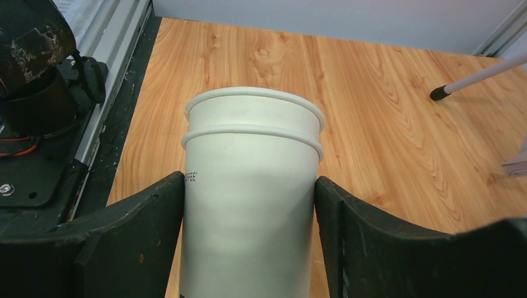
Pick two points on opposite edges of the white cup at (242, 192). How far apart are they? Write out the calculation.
Actual size ≈ 6.1 cm
Edges: (185, 192), (312, 193)
Size in the image = √((312 − 185)² + (193 − 192)²) = 127 px
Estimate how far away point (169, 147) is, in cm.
30.2
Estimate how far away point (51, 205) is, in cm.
24.5
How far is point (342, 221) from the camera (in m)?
0.098
